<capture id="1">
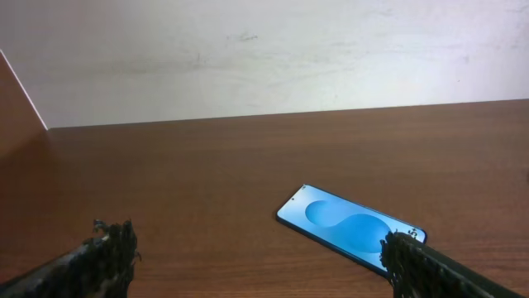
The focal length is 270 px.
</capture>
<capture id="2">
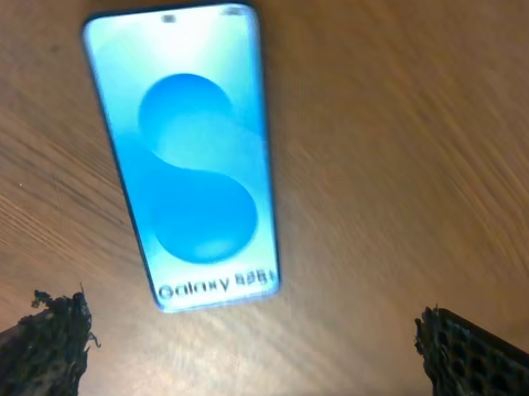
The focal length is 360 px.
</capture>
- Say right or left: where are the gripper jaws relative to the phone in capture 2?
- Right.
